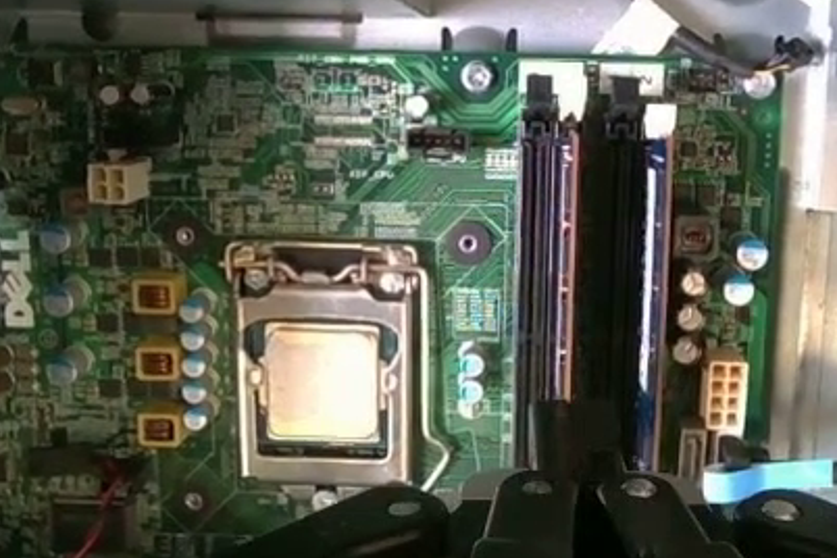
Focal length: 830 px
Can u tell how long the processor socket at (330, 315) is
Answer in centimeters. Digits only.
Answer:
6.5
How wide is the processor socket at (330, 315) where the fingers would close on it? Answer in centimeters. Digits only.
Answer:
4.6
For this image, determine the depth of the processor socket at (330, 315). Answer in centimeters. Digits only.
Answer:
21.4
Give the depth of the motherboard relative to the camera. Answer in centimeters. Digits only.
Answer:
21.1
